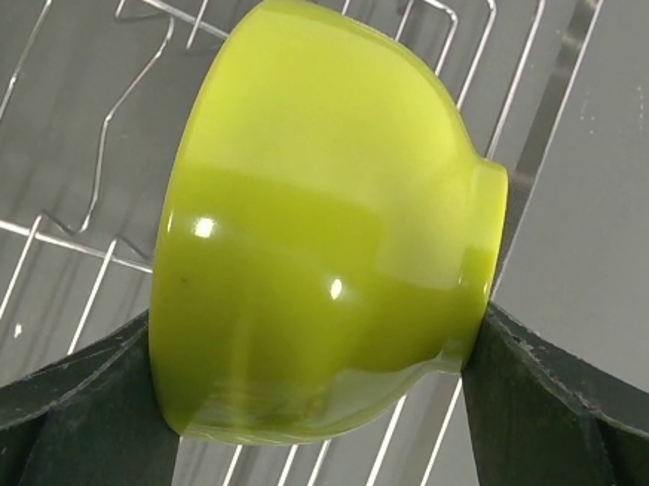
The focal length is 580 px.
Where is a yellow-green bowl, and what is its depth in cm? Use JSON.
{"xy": [333, 219], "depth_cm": 10.2}
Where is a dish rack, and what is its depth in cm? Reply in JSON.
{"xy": [52, 3], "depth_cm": 25.1}
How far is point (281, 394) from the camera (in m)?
0.104
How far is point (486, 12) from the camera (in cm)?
33.4
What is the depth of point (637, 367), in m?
0.415
